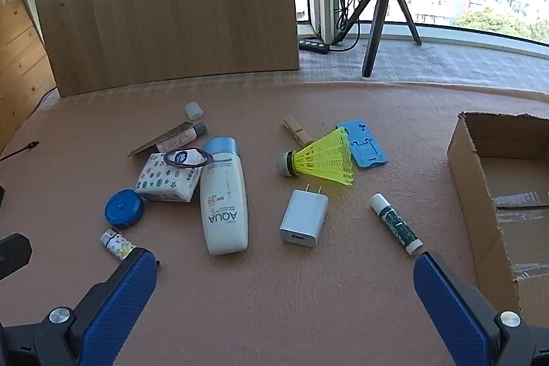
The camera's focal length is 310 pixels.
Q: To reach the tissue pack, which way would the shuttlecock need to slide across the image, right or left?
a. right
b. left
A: b.
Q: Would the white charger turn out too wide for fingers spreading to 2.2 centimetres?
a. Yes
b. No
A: a.
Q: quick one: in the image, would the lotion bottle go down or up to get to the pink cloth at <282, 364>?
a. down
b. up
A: a.
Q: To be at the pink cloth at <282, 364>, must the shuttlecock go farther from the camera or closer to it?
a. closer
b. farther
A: a.
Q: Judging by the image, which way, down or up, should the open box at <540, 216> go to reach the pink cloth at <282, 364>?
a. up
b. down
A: b.
